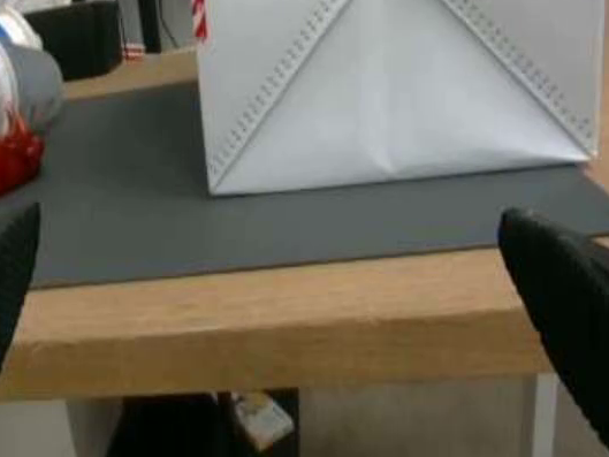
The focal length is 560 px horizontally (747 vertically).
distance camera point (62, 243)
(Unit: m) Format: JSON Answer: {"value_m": 0.275}
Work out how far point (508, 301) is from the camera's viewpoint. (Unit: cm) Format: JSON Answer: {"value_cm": 20.0}
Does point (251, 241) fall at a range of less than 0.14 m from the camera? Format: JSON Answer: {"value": false}
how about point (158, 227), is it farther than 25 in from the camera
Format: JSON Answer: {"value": false}
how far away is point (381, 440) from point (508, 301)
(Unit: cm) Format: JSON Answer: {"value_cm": 116.2}
